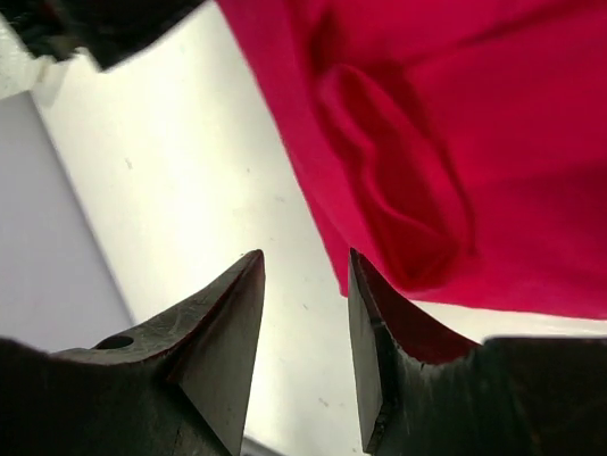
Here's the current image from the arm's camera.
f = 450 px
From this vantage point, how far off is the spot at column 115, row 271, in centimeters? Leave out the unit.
62.6
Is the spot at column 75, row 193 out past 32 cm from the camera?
Yes
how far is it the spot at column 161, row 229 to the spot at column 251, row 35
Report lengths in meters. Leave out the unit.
0.266
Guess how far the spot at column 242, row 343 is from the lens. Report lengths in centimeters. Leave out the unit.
11.6
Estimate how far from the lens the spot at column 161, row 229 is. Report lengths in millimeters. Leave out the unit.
439
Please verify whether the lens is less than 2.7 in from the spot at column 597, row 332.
No
